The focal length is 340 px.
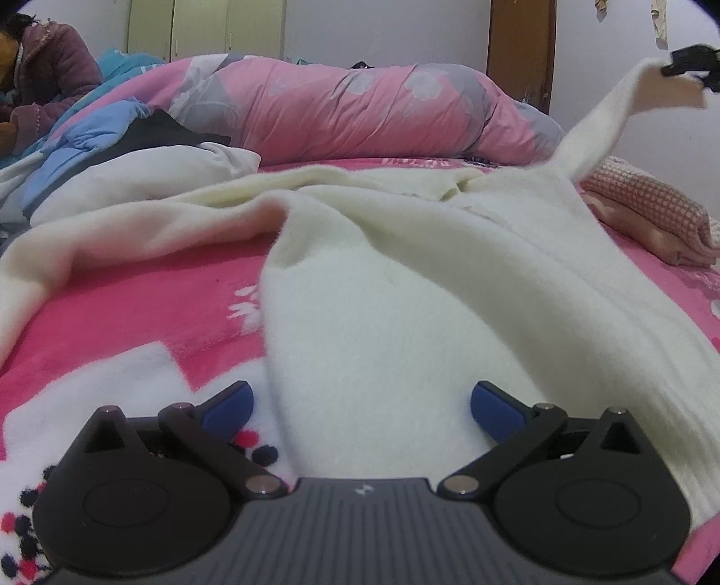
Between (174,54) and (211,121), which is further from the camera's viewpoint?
(174,54)

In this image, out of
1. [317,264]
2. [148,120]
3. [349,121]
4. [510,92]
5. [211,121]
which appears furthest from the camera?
[510,92]

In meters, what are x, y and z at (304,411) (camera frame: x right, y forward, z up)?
(-0.023, 0.130, -0.042)

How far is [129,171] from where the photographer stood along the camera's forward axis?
25.2cm

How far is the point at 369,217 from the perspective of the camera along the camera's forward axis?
25.2 centimetres

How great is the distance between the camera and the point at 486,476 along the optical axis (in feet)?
0.20

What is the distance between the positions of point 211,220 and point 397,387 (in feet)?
0.65

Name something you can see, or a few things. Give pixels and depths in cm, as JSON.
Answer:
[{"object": "bed", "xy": [134, 306], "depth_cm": 18.8}, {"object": "cream sweater", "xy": [383, 279], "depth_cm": 20.9}]

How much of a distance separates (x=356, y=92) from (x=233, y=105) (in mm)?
237

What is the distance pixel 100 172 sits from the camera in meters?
0.23

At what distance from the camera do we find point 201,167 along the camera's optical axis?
1.044ft

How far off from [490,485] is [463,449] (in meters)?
0.06

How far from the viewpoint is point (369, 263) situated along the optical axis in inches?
8.74

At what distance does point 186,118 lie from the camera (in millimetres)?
426

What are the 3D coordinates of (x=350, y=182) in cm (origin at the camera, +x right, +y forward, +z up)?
(-1.3, 35.6, 14.0)

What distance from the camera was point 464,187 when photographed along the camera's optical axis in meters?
0.44

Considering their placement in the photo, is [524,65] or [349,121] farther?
[524,65]

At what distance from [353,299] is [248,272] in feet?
0.31
